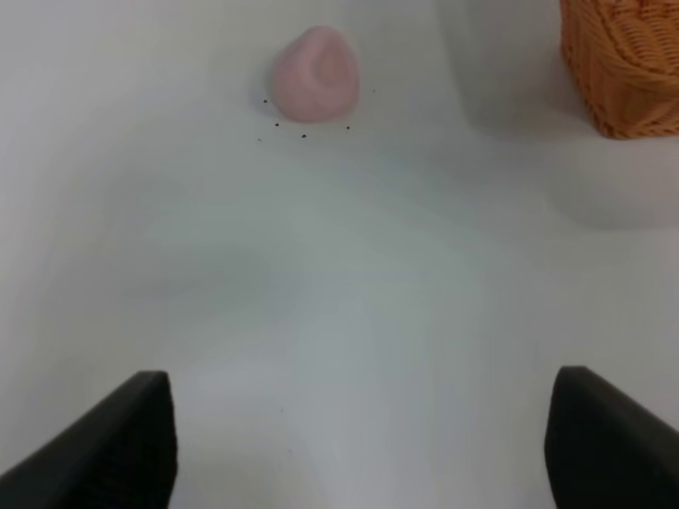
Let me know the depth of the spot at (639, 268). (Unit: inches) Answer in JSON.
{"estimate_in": 16.8}
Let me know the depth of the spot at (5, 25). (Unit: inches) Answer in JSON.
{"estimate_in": 20.2}
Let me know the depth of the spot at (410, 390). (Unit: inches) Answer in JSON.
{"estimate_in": 14.8}
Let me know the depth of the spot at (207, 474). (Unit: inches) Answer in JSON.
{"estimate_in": 13.6}
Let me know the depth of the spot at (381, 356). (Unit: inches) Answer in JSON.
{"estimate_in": 15.2}
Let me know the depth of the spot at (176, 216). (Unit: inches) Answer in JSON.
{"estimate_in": 16.9}
